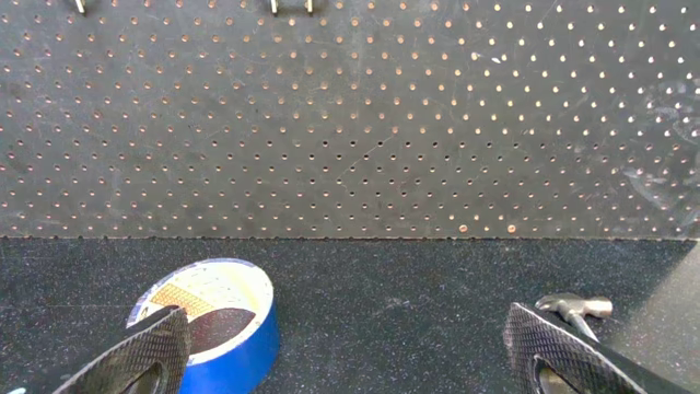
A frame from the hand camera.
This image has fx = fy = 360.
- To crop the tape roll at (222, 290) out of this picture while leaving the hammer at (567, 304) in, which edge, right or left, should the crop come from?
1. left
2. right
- 1
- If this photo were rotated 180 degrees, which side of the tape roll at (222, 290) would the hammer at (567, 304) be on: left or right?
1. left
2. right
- 1
